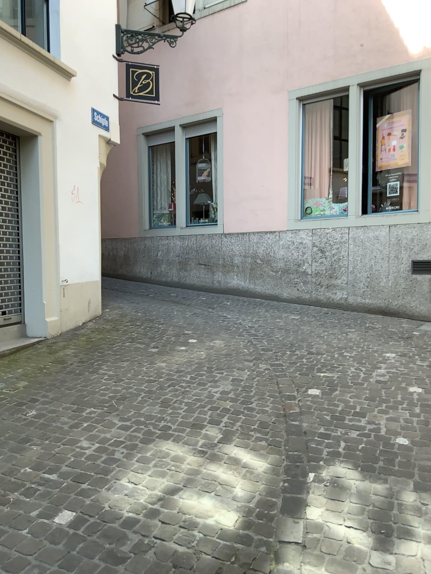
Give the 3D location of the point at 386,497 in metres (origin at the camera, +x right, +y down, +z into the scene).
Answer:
(0.83, 1.04, 2.33)

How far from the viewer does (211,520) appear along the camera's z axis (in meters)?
2.18

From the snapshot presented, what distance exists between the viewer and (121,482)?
247cm

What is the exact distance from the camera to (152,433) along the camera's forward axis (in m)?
3.04

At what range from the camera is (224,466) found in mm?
2641

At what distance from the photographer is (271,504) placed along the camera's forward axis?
90.5 inches

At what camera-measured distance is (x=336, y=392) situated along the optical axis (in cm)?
370

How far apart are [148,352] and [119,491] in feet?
7.83

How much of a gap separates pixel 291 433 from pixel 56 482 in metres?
1.44

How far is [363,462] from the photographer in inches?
105

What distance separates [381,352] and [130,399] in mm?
2512

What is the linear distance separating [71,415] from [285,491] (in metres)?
1.62

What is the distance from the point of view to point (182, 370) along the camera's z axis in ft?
13.9

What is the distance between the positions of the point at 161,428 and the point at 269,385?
3.66 feet

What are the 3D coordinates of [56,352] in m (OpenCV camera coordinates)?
(-1.60, 0.67, 4.75)

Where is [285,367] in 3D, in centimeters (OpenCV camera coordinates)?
(62, 75, 430)

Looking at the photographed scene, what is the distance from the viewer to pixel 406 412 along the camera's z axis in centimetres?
328
